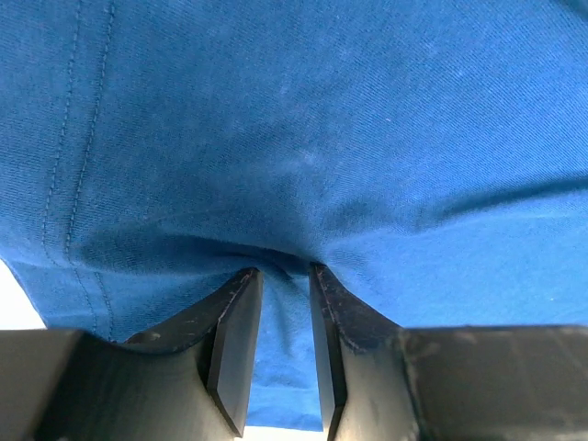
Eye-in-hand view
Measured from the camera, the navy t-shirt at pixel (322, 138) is 10.7 cm away.
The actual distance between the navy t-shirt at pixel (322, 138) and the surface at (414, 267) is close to 7.0 cm.
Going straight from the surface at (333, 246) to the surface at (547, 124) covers 7.8 cm.
